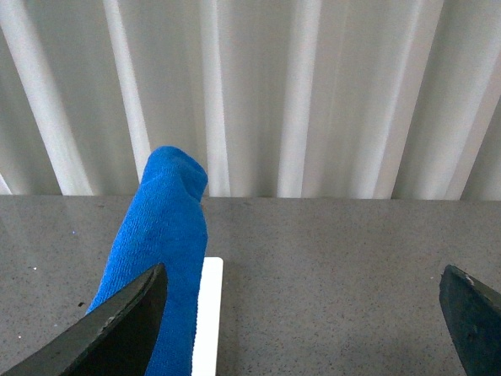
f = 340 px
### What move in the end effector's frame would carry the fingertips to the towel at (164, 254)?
Left: 2.7 inches; down: 2.0 inches; forward: 3.0 inches.

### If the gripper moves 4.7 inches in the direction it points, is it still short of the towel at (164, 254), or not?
No.

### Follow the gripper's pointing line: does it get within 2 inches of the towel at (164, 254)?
No.

